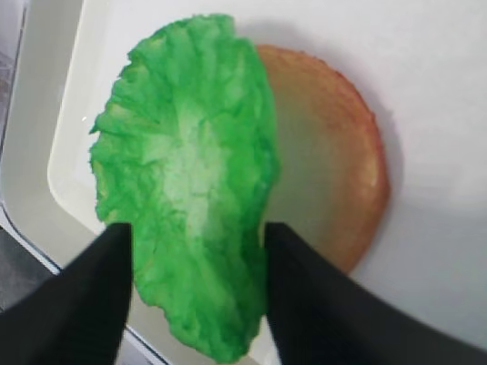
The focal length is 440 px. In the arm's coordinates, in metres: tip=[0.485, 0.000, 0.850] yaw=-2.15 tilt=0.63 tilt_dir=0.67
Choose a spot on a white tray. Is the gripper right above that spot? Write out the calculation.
White tray: pixel (399, 24)
Going straight down, the gripper lands at: (196, 251)
Offset right in the picture ≈ 0.034 m
Offset up in the picture ≈ 0.064 m
Picture right, in the arm's axes = (cos(yaw), sin(yaw)) = (cos(-2.15), sin(-2.15)) = (-0.547, -0.837)
Picture up, in the arm's axes = (-sin(yaw), cos(yaw)) = (0.837, -0.547)
Move = offset right × picture right + offset up × picture up = 0.034 × (-0.547, -0.837) + 0.064 × (0.837, -0.547) = (0.035, -0.063) m
New position = tip + move = (0.485, 0.000) + (0.035, -0.063) = (0.520, -0.063) m
Distance to move = √(0.035² + (-0.063)²) = 0.072 m
Lined up (within 0.02 m)? 0.072 ≥ 0.02, so no
